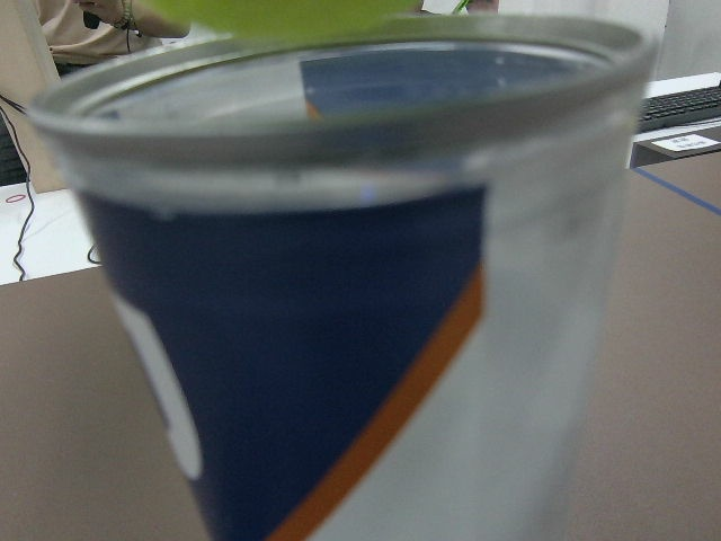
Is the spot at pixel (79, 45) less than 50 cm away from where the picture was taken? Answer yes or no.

No

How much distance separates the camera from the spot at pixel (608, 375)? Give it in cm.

32.7 cm

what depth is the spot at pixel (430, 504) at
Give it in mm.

207 mm

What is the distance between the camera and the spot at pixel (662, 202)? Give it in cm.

51.9 cm

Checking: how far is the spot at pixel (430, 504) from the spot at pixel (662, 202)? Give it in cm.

44.5 cm

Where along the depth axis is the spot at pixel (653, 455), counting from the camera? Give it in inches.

10.8 in

